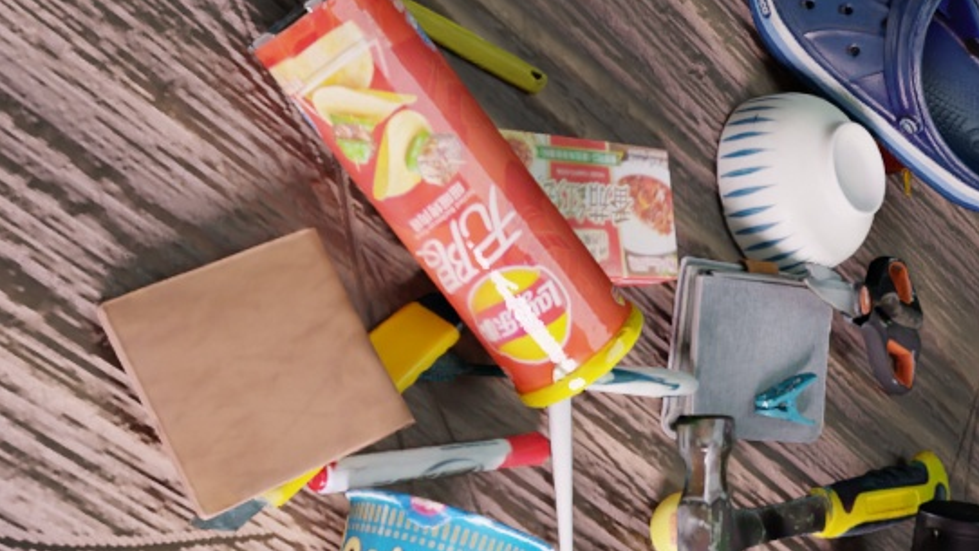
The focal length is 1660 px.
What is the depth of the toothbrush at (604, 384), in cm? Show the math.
Opposite edges: (429, 368), (698, 386)
Physical size across the line of sight ~ 13.8 cm
Apparent size = sqrt((698 - 429)**2 + (386 - 368)**2) = 270 px
Depth = focal length * physical size / apparent size = 1660 * 13.8 / 270 = 84.8 cm
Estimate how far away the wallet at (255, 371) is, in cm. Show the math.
Opposite edges: (205, 265), (309, 471)
Physical size across the line of sight ~ 9.8 cm
Apparent size = sqrt((309 - 205)**2 + (471 - 265)**2) = 231 px
Depth = focal length * physical size / apparent size = 1660 * 9.8 / 231 = 70.4 cm
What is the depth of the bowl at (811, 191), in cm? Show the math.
Opposite edges: (796, 93), (796, 267)
Physical size across the line of sight ~ 10.7 cm
Apparent size = 267 - 93 = 174 px
Depth = focal length * physical size / apparent size = 1660 * 10.7 / 174 = 102.1 cm
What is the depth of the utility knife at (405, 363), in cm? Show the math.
Opposite edges: (205, 528), (447, 304)
Physical size across the line of sight ~ 14.9 cm
Apparent size = sqrt((447 - 205)**2 + (528 - 304)**2) = 330 px
Depth = focal length * physical size / apparent size = 1660 * 14.9 / 330 = 75.0 cm
